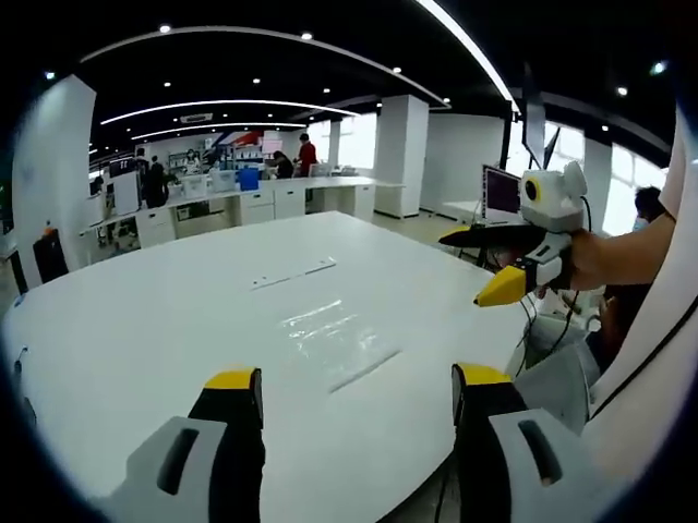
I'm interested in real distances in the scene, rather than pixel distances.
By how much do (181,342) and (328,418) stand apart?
338 mm

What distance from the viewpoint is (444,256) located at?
880 mm

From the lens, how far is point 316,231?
40.86 inches

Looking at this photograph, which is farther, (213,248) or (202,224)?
(202,224)

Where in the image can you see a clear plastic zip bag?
(336, 340)

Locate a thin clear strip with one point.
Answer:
[292, 274]

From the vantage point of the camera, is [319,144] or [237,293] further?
[319,144]

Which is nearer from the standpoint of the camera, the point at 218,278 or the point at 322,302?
the point at 322,302

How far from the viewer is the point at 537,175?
17.4cm

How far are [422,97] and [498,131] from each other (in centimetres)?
177.0

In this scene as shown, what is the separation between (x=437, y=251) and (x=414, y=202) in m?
4.119

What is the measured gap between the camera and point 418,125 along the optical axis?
404.4 centimetres

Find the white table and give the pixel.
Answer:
(142,327)

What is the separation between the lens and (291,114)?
578.4 cm

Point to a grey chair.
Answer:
(556,381)

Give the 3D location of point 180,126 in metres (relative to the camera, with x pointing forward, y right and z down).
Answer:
(4.307, -4.983, -3.852)

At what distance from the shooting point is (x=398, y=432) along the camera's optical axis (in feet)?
0.860

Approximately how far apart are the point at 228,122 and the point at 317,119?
275.0 centimetres

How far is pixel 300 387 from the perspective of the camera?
32.9cm

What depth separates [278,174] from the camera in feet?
14.293

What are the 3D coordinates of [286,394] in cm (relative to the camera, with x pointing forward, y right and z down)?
(31.0, -10.8, 21.2)
